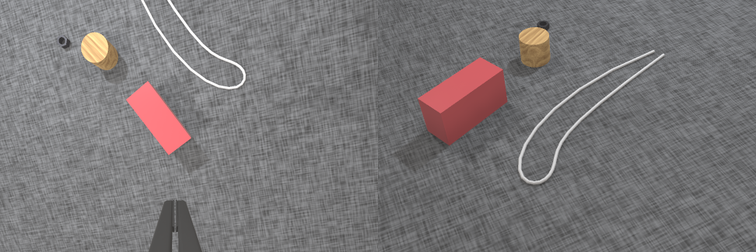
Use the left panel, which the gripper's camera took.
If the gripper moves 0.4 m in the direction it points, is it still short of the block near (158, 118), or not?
no
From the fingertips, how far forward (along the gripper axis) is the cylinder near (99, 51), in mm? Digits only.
202
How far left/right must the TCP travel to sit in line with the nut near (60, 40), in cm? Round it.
19 left
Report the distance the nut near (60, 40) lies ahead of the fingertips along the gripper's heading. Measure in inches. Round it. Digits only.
10
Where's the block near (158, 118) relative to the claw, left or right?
left
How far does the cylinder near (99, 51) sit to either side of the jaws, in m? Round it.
0.11 left
